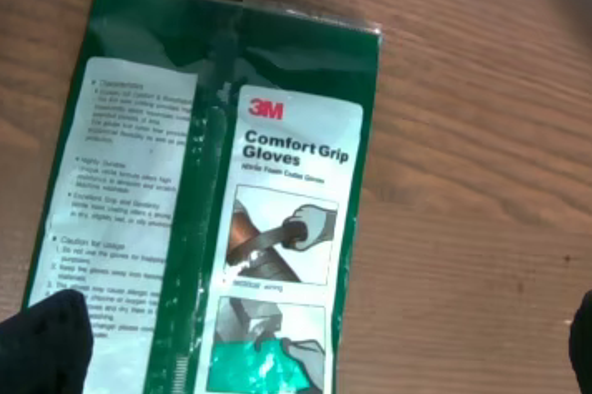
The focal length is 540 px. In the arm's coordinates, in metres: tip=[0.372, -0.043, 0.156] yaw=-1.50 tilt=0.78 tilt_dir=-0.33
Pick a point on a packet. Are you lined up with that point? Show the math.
Packet: pixel (198, 228)
Where the gripper would land if lowered straight down: (197, 287)
Offset right in the picture ≈ -0.001 m
Offset up in the picture ≈ 0.024 m
Picture right, in the arm's axes = (cos(yaw), sin(yaw)) = (cos(-1.50), sin(-1.50)) = (0.071, -0.997)
Picture up, in the arm's axes = (-sin(yaw), cos(yaw)) = (0.997, 0.071)
Move = offset right × picture right + offset up × picture up = -0.001 × (0.071, -0.997) + 0.024 × (0.997, 0.071) = (0.024, 0.003) m
Goal = tip + move = (0.372, -0.043) + (0.024, 0.003) = (0.396, -0.040) m
Distance to move = √(0.024² + 0.003²) = 0.024 m
Lined up (within 0.02 m)? 0.024 ≥ 0.02, so no
